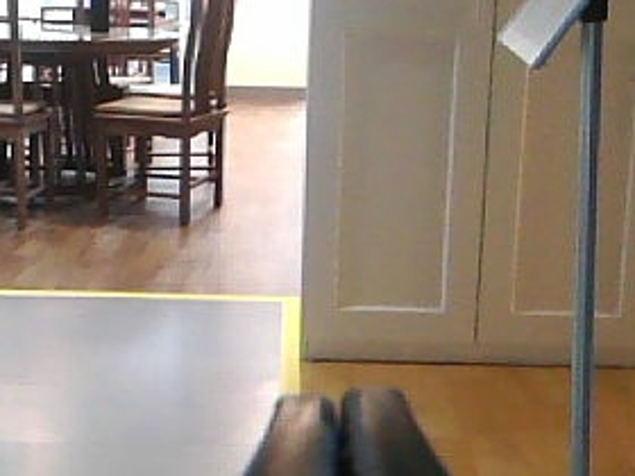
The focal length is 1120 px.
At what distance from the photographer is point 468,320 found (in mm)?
2992

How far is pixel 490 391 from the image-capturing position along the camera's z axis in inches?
111.05

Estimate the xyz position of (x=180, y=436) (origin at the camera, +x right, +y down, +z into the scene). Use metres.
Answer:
(-0.313, 0.448, 2.566)

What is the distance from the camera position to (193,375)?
294.6cm

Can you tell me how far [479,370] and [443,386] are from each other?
150mm

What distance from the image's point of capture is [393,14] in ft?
9.201

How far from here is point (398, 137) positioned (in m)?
2.907

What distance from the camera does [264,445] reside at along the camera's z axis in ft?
0.340

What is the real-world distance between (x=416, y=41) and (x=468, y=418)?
3.107ft

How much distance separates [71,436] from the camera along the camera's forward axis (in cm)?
258.1

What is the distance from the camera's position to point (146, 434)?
2.589 meters

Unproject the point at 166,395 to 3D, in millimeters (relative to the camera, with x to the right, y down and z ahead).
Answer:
(-380, 393, 2827)

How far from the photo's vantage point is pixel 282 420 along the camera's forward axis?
10.9cm

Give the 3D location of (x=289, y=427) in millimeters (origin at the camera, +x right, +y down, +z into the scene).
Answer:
(-3, 18, 106)
